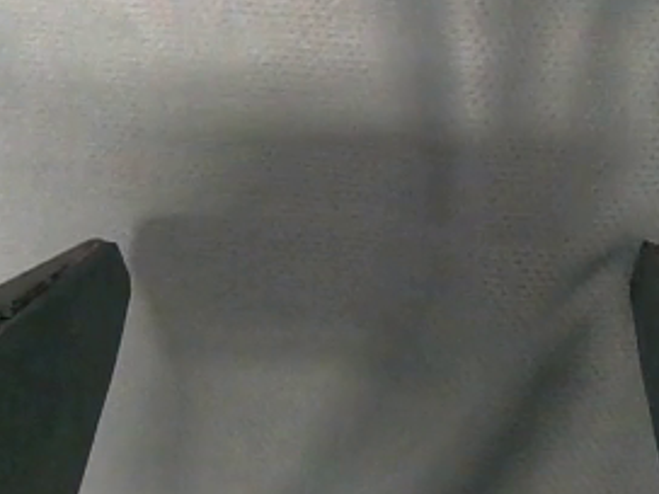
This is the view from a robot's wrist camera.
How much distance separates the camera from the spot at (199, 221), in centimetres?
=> Its depth is about 16.0 cm.
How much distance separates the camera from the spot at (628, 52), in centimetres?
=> Its depth is about 14.0 cm.
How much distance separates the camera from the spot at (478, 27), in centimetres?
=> Its depth is about 14.2 cm.
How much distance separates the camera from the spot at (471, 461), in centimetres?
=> Its depth is about 16.9 cm.
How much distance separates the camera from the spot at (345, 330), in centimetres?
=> Its depth is about 16.3 cm.
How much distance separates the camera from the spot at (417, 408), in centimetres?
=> Its depth is about 16.7 cm.
